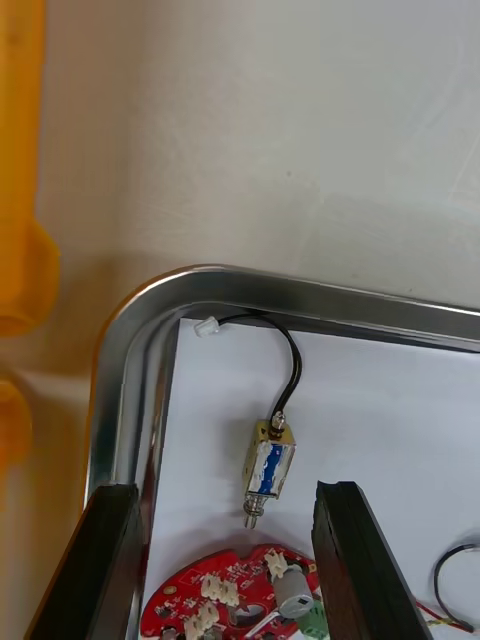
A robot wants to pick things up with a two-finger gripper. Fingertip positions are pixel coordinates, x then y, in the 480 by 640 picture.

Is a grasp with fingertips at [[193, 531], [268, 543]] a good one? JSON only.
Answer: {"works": false, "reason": "misses"}

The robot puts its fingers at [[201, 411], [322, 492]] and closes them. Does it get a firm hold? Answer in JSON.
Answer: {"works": true}

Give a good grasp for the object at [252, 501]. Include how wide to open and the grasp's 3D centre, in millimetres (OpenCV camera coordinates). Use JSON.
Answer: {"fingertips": [[218, 464], [300, 476]], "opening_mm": 39, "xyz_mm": [13, 72, 176]}

